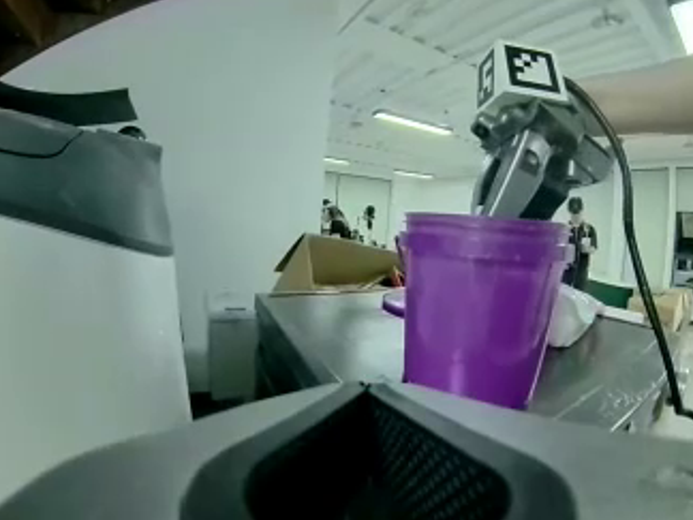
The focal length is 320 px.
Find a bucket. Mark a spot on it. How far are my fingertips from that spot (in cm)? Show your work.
Where the fingertips would meet: pixel (381, 370), depth ≈ 11.0 cm
Bucket: pixel (482, 279), depth ≈ 24.2 cm
Forward = object depth - fingertip depth = 24.2 - 11.0 = 13.2 cm
Right of the fingertips ≈ 8.8 cm
Down from the fingertips ≈ -0.9 cm
Total distance = √(forward² + right² + down²) = √(13.2² + 8.8² + (-0.9)²) = 15.9 cm
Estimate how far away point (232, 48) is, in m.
1.371
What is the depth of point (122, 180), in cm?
22.5
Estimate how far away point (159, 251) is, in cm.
24.8
